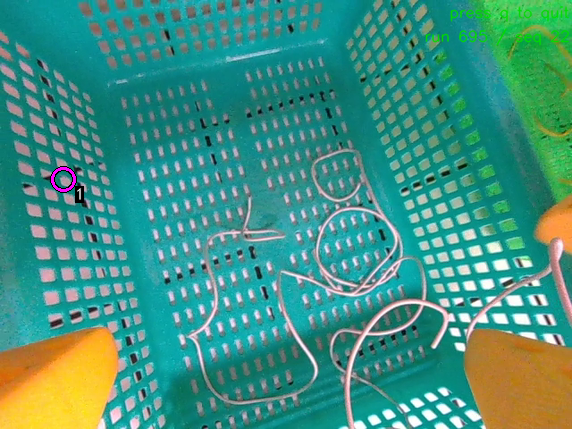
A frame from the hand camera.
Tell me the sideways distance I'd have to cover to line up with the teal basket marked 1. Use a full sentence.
The sideways correction needed to align the end effector with the teal basket marked 1 is 12.2 centimeters to the left.
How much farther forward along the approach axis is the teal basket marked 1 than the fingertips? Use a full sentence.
Projected onto the approach axis, the distance from the fingertips to the teal basket marked 1 comes to 11.1 centimeters.
